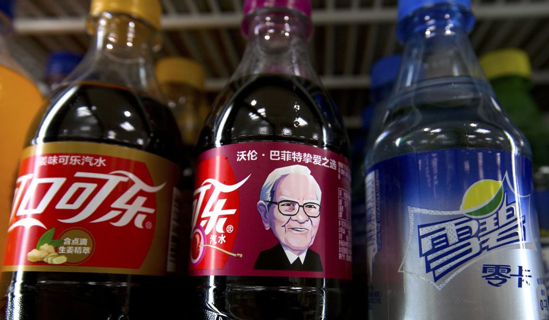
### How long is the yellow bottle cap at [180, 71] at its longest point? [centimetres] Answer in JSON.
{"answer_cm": 3.0}

